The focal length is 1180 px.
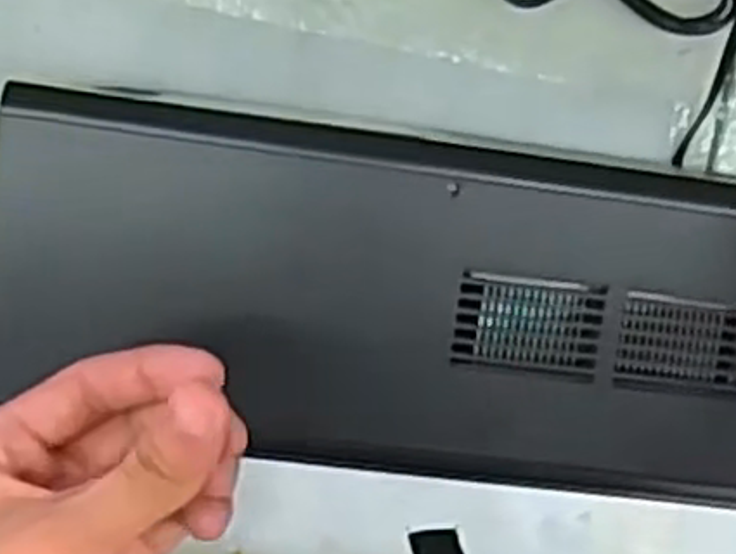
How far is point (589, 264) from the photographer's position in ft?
1.569

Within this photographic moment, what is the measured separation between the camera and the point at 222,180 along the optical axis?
0.472 meters

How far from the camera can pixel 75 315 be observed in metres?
0.468

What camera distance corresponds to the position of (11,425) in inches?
13.34

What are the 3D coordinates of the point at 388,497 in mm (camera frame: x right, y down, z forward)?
(12, 125, 668)

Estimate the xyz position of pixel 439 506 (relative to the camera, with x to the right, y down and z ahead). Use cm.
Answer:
(4.0, 13.0, 66.5)

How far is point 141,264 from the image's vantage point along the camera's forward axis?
1.554 ft

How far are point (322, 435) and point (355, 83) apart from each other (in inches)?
9.06

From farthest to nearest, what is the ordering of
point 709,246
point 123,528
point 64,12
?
point 64,12
point 709,246
point 123,528

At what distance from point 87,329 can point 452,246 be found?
0.148 m

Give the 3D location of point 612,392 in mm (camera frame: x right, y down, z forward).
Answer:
(99, 46, 471)

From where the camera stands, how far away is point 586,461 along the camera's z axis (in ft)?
1.573

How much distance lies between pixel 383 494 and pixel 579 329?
23.5cm

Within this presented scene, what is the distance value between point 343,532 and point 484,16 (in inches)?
11.69

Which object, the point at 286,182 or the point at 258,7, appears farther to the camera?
the point at 258,7

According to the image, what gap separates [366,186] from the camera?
47.7cm

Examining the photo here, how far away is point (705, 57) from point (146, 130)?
327mm

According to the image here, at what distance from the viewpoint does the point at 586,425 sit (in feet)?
1.561

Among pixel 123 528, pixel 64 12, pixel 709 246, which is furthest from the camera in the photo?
pixel 64 12

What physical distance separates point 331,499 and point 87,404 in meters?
0.344

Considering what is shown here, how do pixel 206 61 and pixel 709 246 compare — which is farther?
pixel 206 61

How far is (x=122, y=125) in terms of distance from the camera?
1.522 feet

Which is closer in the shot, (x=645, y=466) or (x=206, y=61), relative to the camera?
(x=645, y=466)
